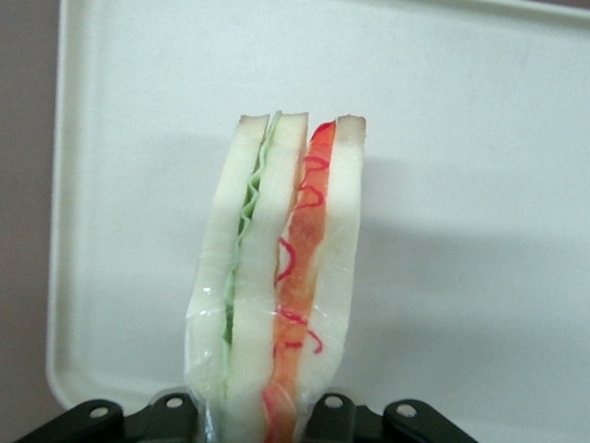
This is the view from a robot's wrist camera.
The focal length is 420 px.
Quick one: depth of the surface at <119, 366>? Roughly is fine. Answer in a sentence. Answer: In camera coordinates, the surface at <119, 366> has a depth of 10in.
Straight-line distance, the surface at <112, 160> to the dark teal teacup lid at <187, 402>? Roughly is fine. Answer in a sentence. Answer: There isn't a dark teal teacup lid in this view.
Need depth of the sandwich from the camera. Roughly is fine. Tell me briefly. Answer: The distance from the camera to the sandwich is 5in.
Where in the image do you see the tray, and how far from the camera (in inches)? Answer: <489, 131>, 9in
i need the depth for the surface at <210, 409>
Roughly is fine. Answer in a sentence. Answer: The surface at <210, 409> has a depth from the camera of 4in.
